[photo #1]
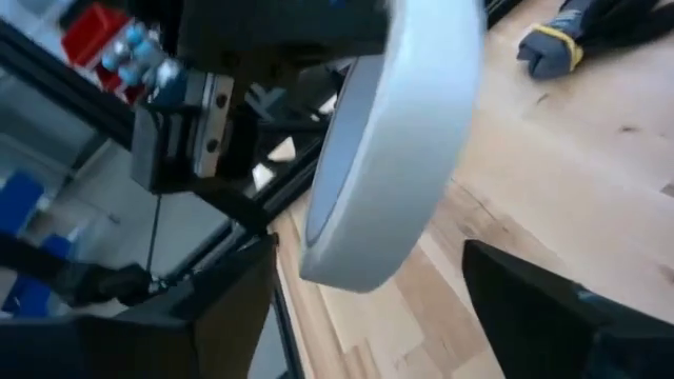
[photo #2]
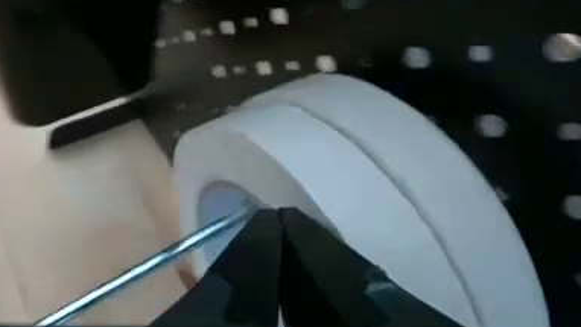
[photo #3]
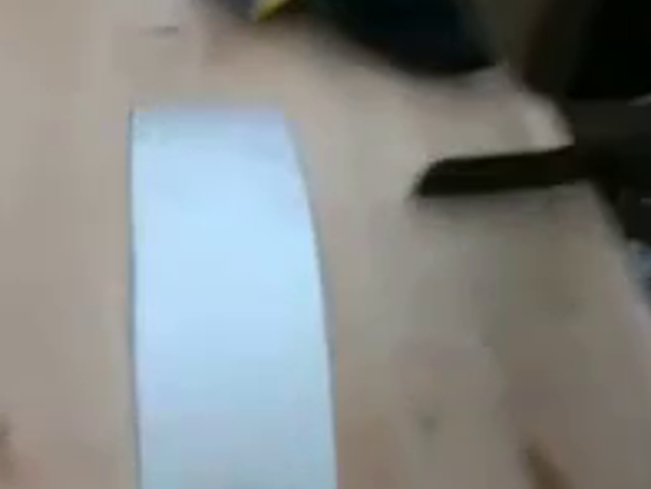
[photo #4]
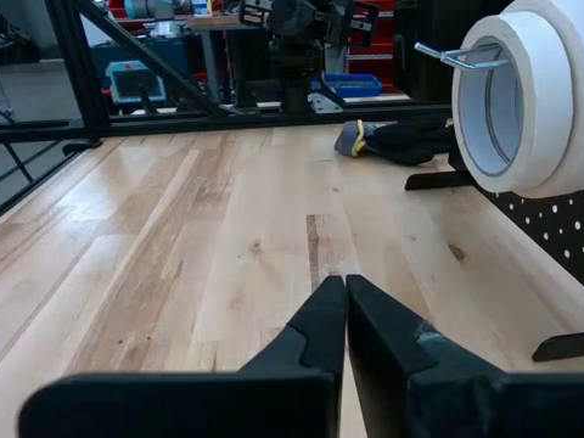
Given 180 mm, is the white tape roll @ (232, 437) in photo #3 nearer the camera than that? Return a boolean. true
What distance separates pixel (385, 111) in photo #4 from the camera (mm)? 705 mm
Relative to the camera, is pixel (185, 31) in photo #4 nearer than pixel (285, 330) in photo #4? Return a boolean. false
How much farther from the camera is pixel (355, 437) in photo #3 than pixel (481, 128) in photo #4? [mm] 118 mm
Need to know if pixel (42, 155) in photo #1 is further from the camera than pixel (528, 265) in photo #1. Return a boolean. true
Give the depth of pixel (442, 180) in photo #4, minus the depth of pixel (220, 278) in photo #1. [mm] 394 mm
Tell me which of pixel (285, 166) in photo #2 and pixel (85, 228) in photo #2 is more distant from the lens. pixel (85, 228) in photo #2
